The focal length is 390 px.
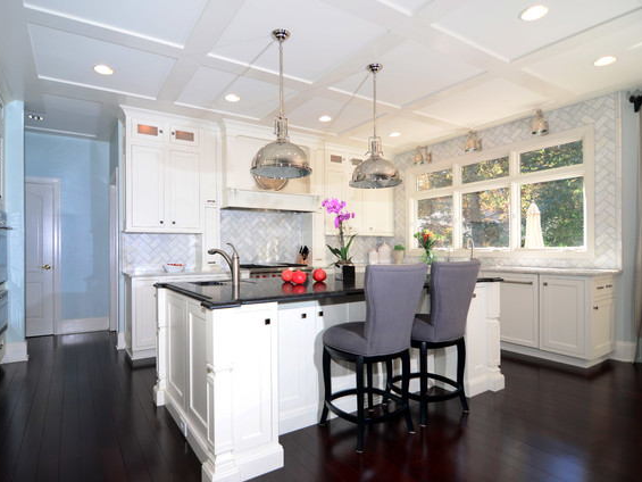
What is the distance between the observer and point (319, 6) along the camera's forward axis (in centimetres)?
254

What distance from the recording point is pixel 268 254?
562 cm

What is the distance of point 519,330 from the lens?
13.9 feet

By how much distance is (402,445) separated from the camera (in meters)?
2.26

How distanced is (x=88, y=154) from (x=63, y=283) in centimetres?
183

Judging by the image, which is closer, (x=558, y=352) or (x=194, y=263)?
(x=558, y=352)

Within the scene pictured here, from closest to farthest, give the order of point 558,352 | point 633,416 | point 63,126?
point 633,416, point 558,352, point 63,126

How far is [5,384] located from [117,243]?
2.09 metres

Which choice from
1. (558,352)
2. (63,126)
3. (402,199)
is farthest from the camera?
(402,199)

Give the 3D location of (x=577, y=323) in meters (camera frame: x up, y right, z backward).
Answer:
(-0.80, 2.50, -3.77)

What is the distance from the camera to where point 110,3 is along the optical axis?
2482 mm

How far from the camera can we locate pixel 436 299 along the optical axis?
2.48m

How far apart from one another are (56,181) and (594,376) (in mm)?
6619

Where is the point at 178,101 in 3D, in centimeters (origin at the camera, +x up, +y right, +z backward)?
(148, -151, -415)

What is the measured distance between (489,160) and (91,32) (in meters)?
4.63

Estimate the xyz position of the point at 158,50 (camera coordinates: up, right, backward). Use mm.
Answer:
(1489, -1273, -3059)

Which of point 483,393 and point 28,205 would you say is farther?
point 28,205

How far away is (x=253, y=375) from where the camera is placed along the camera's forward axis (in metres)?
2.03

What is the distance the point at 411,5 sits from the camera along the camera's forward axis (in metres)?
2.54

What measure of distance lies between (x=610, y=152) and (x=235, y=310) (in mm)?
4226

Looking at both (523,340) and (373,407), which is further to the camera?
(523,340)

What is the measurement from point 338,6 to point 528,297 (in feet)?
11.2

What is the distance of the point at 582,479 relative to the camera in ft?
6.25
